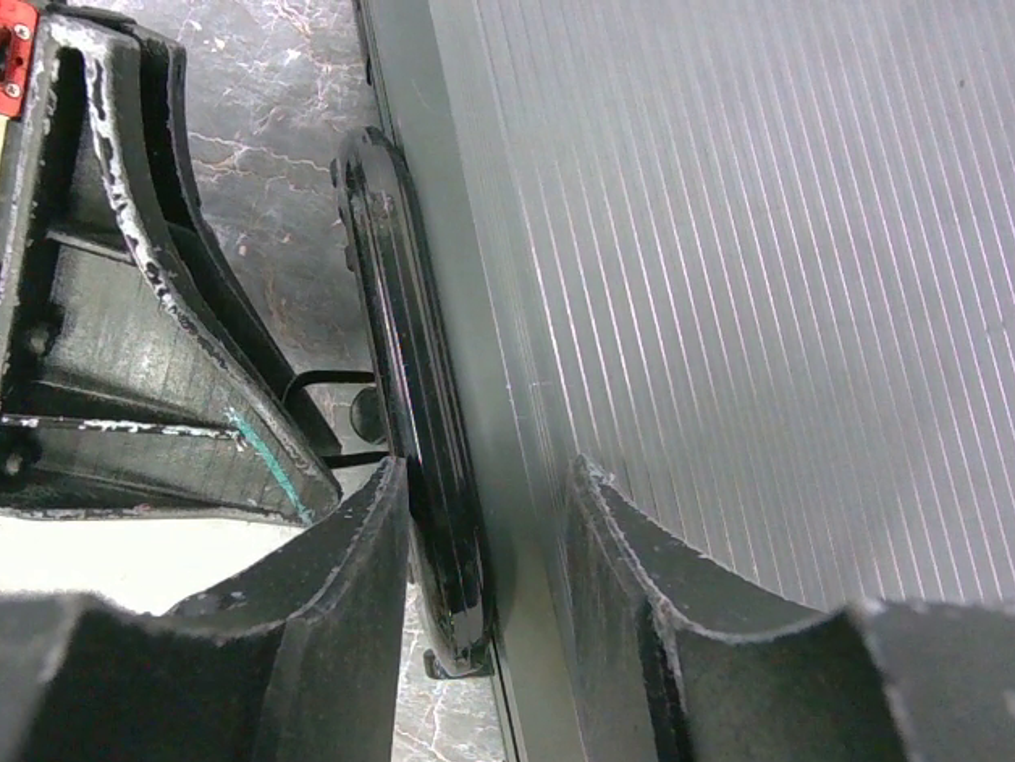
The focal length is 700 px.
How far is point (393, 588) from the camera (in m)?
0.107
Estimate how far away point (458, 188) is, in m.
0.156
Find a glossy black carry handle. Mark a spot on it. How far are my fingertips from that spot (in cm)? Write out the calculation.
Where the fingertips would meet: at (488, 469), depth ≈ 15.0 cm
Glossy black carry handle: at (377, 206), depth ≈ 15.6 cm
Ahead = object depth − fingertip depth = 15.6 − 15.0 = 0.6 cm
Right of the fingertips ≈ -2.5 cm
Down from the fingertips ≈ -5.8 cm
Total distance = √(ahead² + right² + down²) = √(0.6² + (-2.5)² + (-5.8)²) = 6.3 cm
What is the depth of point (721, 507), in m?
0.157
